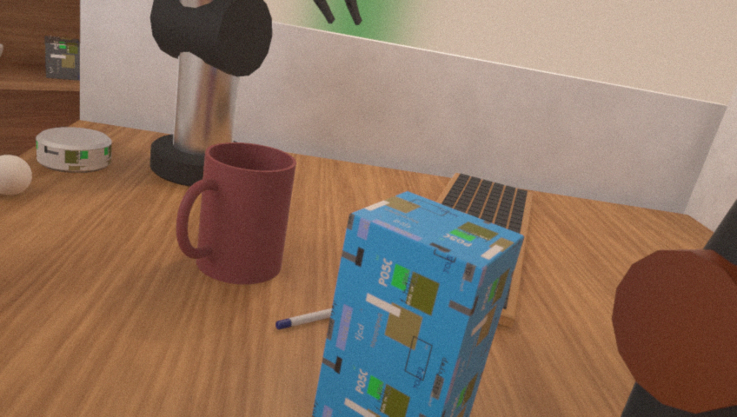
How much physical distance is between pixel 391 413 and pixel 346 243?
0.344 ft

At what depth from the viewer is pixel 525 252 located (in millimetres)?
740

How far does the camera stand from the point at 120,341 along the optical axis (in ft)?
1.43

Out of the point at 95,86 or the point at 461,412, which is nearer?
the point at 461,412

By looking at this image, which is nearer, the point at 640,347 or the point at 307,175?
the point at 640,347

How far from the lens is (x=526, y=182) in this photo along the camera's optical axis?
1034 millimetres

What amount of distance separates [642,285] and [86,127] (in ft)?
2.74

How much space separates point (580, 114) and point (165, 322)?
0.79 m

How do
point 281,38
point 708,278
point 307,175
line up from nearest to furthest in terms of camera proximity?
1. point 708,278
2. point 307,175
3. point 281,38

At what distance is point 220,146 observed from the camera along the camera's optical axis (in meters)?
0.55

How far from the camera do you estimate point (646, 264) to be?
28.1 cm

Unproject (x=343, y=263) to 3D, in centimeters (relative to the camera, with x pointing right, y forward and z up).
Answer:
(-1.4, 33.9, -3.2)

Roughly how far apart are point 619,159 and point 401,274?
838mm

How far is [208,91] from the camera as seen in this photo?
72.1 cm

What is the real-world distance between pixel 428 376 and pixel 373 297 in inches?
2.09

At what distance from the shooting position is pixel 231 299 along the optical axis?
51.5 cm

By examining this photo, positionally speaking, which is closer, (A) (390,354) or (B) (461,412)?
(A) (390,354)

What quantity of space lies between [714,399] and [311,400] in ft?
0.84

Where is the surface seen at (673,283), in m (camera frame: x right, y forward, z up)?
(0.140, 0.267, -0.035)

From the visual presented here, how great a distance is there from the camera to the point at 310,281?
0.57 meters

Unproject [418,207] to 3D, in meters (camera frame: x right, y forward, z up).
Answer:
(0.031, 0.358, 0.001)

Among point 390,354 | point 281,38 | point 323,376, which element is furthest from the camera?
point 281,38

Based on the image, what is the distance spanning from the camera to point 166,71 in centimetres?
92.3
